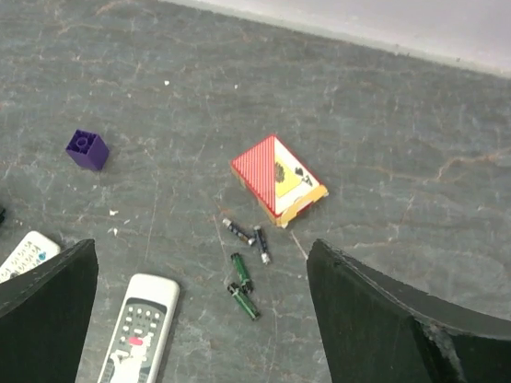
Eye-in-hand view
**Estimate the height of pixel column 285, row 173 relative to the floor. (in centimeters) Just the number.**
2.1

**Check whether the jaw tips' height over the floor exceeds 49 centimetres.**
No.

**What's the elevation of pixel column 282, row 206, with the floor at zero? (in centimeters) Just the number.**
2.1

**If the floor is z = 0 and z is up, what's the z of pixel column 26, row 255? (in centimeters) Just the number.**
2.3

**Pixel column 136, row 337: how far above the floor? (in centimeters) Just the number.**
1.7

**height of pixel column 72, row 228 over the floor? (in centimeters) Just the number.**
0.0

